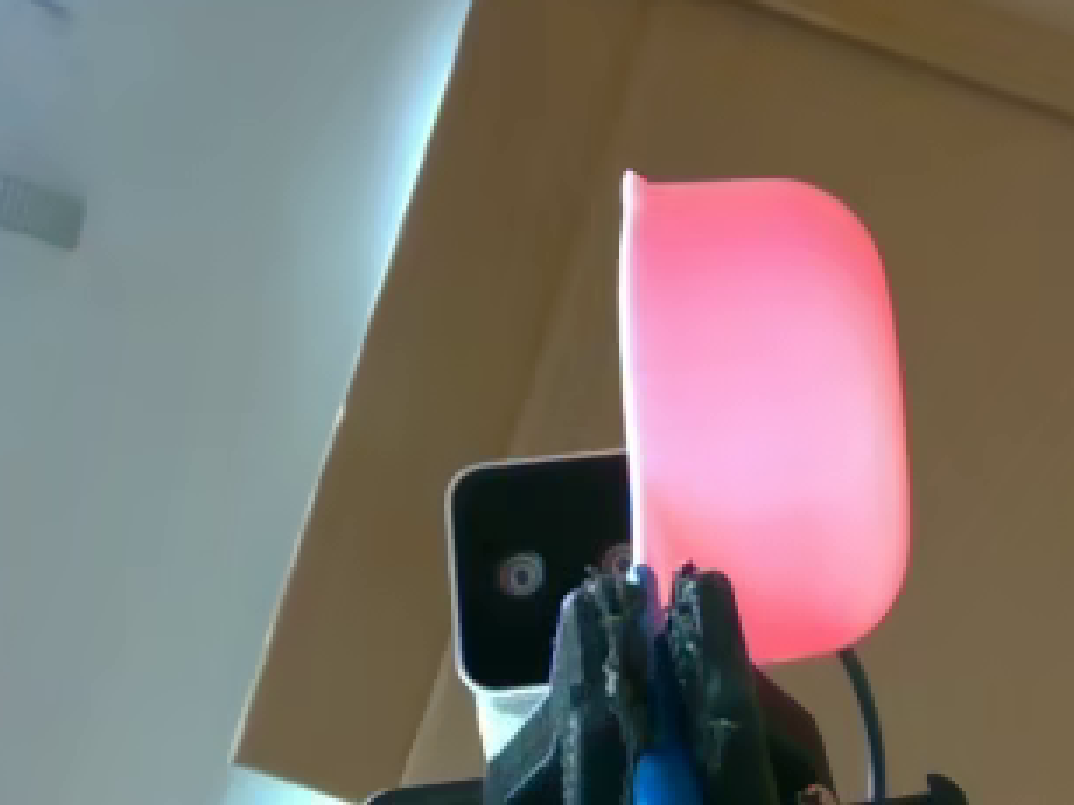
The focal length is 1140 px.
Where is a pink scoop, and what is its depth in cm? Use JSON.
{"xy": [753, 292], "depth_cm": 13.6}
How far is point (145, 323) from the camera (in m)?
2.244
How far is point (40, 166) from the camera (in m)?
2.246
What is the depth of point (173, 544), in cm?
226.0
